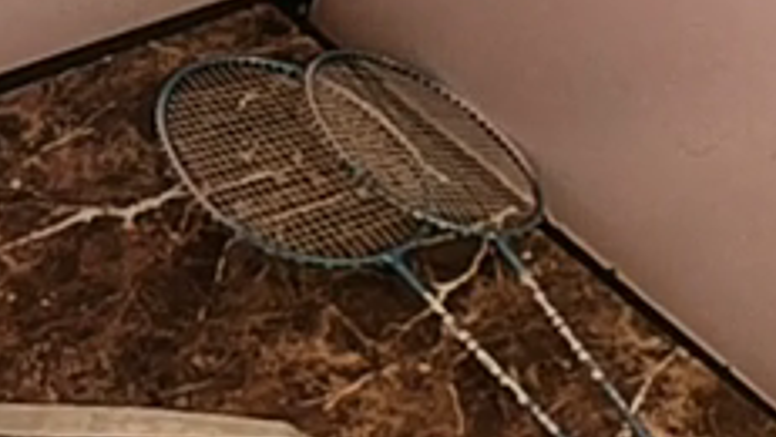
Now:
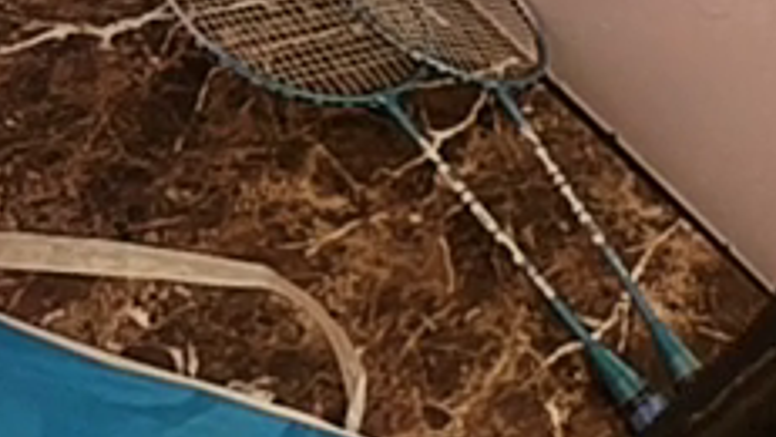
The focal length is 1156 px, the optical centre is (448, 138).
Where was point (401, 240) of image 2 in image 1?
[412, 389]
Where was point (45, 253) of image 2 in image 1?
[84, 422]
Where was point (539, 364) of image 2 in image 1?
out of view
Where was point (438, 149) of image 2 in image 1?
[443, 301]
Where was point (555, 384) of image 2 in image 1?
out of view
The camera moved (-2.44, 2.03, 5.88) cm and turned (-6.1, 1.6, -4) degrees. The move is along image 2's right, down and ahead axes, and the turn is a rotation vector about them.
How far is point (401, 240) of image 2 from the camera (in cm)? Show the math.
In image 1: (412, 389)
Lens distortion: small
Corrected for the turn = (412, 389) rotated by (6.1, -1.6, 4) degrees = (368, 259)
Disparity in x = 368 − 401 = -33 px
Pixels from centre = 368 − 448 = -80 px
Depth = (focal length × move right − pixels from centre × move ahead) / disparity = (1156 × (-2.44) − (-80) × 5.88) / (-33) = (-2820.64 − (-470.4)) / (-33) = -2350.24 / (-33) = 71.2 cm
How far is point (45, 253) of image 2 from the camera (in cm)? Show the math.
In image 1: (84, 422)
Lens distortion: too large to triangulate
Depth by eye ≈ 57.9 cm
